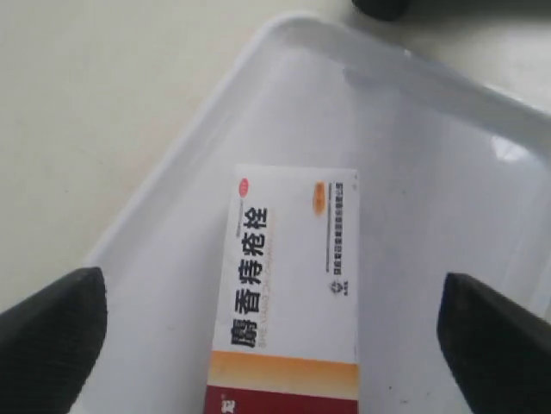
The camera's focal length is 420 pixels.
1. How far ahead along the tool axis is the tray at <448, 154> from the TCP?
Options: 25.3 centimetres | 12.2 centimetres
12.2 centimetres
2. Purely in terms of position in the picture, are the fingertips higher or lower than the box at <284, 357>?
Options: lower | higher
higher
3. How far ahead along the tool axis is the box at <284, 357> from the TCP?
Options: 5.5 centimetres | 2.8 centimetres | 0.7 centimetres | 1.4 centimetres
2.8 centimetres
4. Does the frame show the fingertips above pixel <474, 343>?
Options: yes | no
yes
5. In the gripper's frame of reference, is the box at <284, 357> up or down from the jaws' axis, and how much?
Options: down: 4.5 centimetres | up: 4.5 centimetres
down: 4.5 centimetres
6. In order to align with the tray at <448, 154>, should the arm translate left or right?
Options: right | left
right
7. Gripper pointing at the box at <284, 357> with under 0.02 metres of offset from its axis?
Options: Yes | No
No
